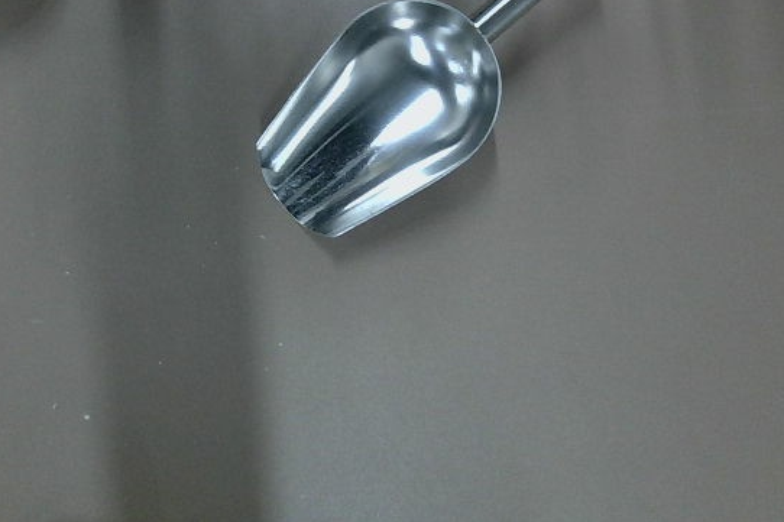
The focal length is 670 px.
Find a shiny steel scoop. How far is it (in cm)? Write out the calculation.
Location: (397, 104)
Edges: (390, 1), (497, 108)
Size in pixels = sqrt((497 - 390)^2 + (108 - 1)^2) = 151 px
True size: about 8.1 cm
Depth = focal length * true size / size in pixels = 670 * 8.1 / 151 = 35.9 cm
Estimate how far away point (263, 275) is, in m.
0.386
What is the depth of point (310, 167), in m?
0.372
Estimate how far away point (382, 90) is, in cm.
36.8
